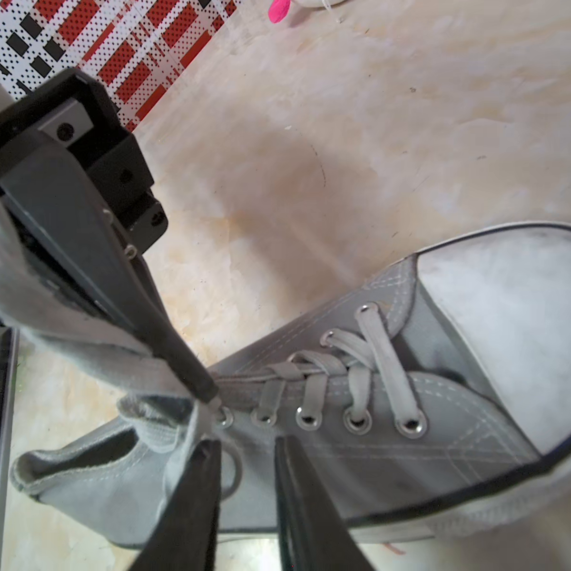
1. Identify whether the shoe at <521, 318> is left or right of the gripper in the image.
right
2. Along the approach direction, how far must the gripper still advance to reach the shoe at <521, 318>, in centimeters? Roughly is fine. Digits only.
2
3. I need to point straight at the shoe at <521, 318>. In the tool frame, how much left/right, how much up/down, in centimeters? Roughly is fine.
9 to the right, 3 up
